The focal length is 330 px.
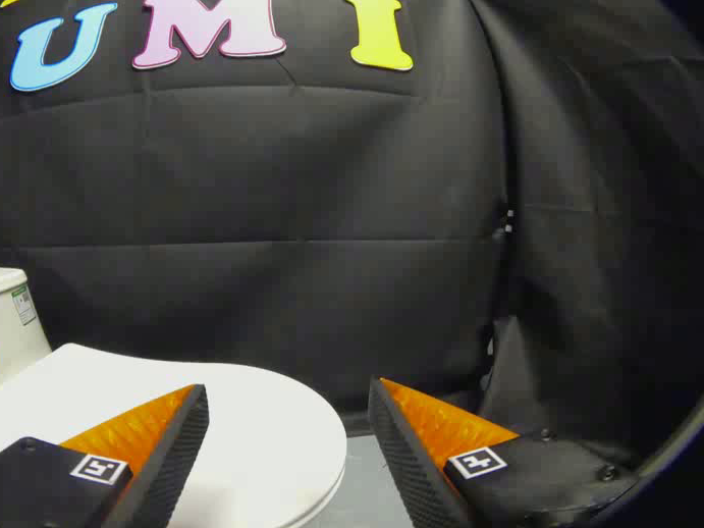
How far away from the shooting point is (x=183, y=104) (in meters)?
0.56

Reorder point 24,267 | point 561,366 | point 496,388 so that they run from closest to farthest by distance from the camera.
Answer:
point 24,267 < point 561,366 < point 496,388

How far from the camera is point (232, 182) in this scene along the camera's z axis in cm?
62.5

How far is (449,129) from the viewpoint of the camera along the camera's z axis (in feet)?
2.45

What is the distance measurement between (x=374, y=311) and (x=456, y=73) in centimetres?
73.5

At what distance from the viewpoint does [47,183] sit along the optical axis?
48.3 centimetres

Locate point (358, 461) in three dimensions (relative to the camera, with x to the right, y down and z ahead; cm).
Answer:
(3.7, 49.5, 61.5)

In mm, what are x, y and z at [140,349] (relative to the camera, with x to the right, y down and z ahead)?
(-460, 228, 614)

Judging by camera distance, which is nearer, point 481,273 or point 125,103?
point 125,103

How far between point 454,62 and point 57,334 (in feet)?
4.21

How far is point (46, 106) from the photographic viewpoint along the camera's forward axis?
44.0 centimetres

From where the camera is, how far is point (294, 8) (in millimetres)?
578

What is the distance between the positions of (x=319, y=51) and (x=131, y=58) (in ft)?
1.46

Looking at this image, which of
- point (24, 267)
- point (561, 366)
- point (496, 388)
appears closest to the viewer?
point (24, 267)

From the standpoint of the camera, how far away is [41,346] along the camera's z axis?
0.953 ft

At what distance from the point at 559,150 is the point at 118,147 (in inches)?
39.40

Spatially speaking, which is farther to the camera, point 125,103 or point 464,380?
point 464,380

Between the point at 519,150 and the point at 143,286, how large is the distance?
3.192 ft

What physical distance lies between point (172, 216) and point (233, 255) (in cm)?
15.8

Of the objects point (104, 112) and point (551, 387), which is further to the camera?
point (551, 387)

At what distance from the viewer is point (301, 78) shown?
0.63m

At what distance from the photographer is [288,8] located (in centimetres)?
57.4

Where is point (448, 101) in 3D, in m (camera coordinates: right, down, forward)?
(0.266, -0.461, 0.733)
